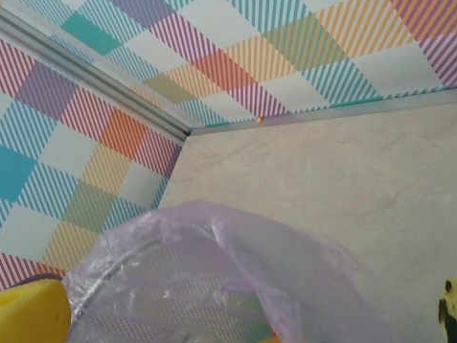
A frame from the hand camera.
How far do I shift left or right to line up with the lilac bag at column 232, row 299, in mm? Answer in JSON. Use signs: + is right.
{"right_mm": -13}
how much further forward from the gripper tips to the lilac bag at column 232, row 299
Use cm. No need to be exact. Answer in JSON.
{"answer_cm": 14}
